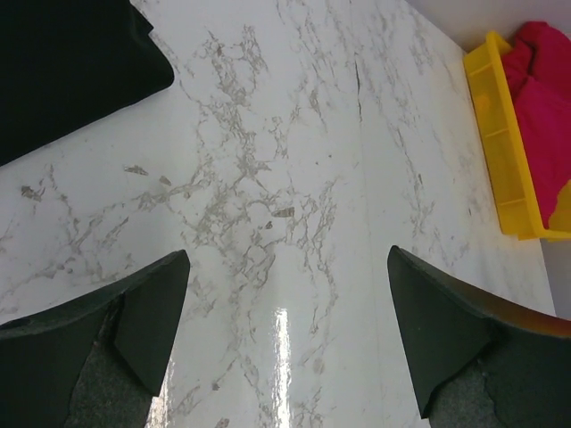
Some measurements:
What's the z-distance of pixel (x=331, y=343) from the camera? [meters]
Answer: Looks like 0.310m.
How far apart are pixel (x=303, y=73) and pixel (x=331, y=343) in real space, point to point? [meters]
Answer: ~0.273m
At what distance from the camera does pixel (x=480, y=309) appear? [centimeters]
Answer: That's 8.3cm.
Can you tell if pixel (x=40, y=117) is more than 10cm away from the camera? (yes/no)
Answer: Yes
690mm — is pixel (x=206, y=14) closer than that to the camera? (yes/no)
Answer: Yes
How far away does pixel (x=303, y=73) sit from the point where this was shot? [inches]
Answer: Approximately 14.6in.
